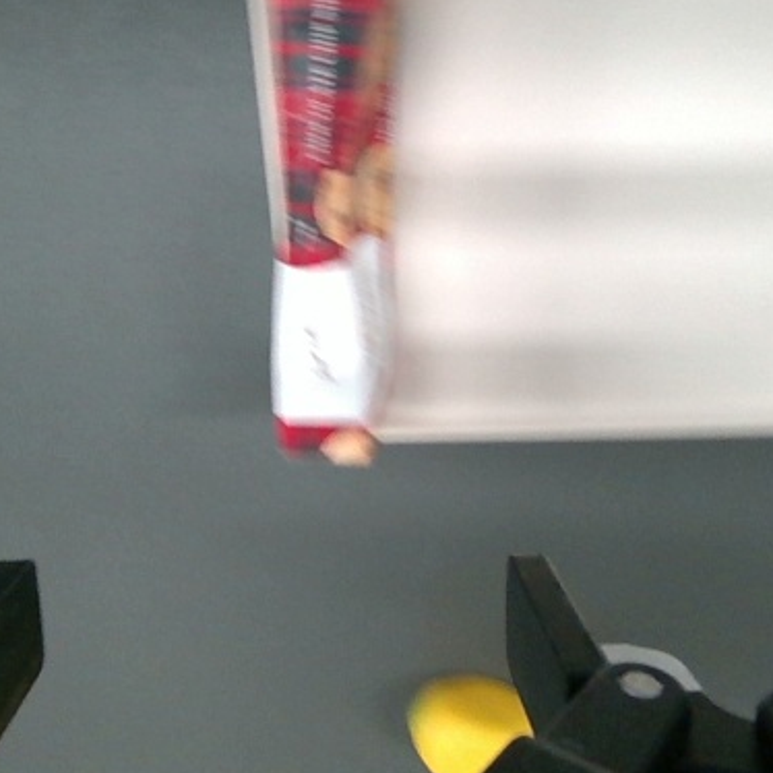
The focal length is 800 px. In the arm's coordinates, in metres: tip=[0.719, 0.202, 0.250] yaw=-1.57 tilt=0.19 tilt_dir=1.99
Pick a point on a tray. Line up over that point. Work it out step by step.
Tray: at (691, 151)
Going straight down, the gripper lands at: (376, 312)
Error right in the picture ≈ 0.138 m
Error up in the picture ≈ 0.069 m
Picture right, in the arm's axes = (cos(yaw), sin(yaw)) = (cos(-1.57), sin(-1.57)) = (0.001, -1.000)
Picture up, in the arm's axes = (-sin(yaw), cos(yaw)) = (1.000, 0.001)
Move = error right × picture right + error up × picture up = 0.138 × (0.001, -1.000) + 0.069 × (1.000, 0.001) = (0.069, -0.138) m
New position = tip + move = (0.719, 0.202) + (0.069, -0.138) = (0.788, 0.064) m
Length of the move = √(0.069² + (-0.138)²) = 0.154 m
Lined up to begin with (within 0.02 m)? 0.154 ≥ 0.02, so no
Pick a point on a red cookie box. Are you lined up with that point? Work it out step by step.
Red cookie box: at (331, 168)
Going straight down, the gripper lands at: (376, 312)
Error right in the picture ≈ -0.017 m
Error up in the picture ≈ 0.065 m
Picture right, in the arm's axes = (cos(yaw), sin(yaw)) = (cos(-1.57), sin(-1.57)) = (0.001, -1.000)
Picture up, in the arm's axes = (-sin(yaw), cos(yaw)) = (1.000, 0.001)
Move = error right × picture right + error up × picture up = -0.017 × (0.001, -1.000) + 0.065 × (1.000, 0.001) = (0.065, 0.017) m
New position = tip + move = (0.719, 0.202) + (0.065, 0.017) = (0.784, 0.219) m
Length of the move = √(0.065² + 0.017²) = 0.067 m
Lined up (within 0.02 m)? 0.067 ≥ 0.02, so no
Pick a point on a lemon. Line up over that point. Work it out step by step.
Lemon: at (470, 728)
Going straight down, the gripper lands at: (376, 312)
Error right in the picture ≈ 0.051 m
Error up in the picture ≈ -0.255 m
Picture right, in the arm's axes = (cos(yaw), sin(yaw)) = (cos(-1.57), sin(-1.57)) = (0.001, -1.000)
Picture up, in the arm's axes = (-sin(yaw), cos(yaw)) = (1.000, 0.001)
Move = error right × picture right + error up × picture up = 0.051 × (0.001, -1.000) + (-0.255) × (1.000, 0.001) = (-0.255, -0.051) m
New position = tip + move = (0.719, 0.202) + (-0.255, -0.051) = (0.464, 0.151) m
Length of the move = √((-0.255)² + (-0.051)²) = 0.260 m
Lined up to begin with (within 0.02 m)? 0.260 ≥ 0.02, so no
